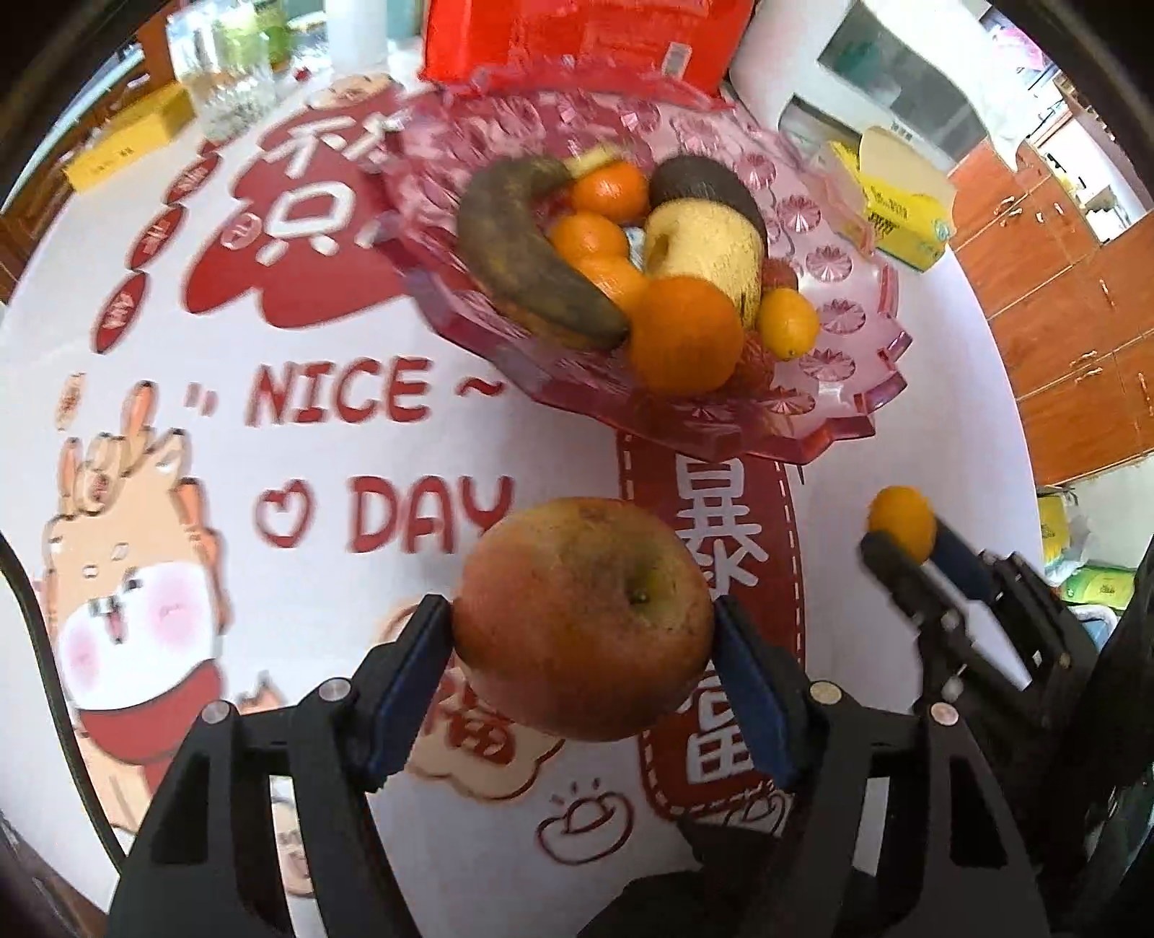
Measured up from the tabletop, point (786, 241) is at 30 mm.
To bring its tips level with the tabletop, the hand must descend 50 mm.
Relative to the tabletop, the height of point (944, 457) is 0 mm.
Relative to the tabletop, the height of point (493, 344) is 68 mm.
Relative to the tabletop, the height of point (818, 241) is 44 mm.
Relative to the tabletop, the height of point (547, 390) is 71 mm.
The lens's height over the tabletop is 183 mm.
